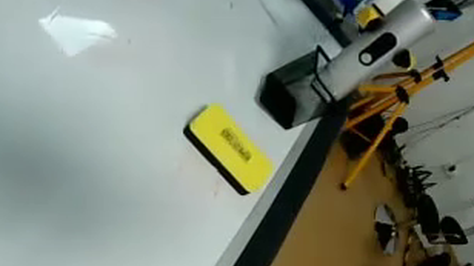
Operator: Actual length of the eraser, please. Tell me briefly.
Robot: 11.4 centimetres end to end.
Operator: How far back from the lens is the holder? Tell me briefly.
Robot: Roughly 43.3 centimetres.
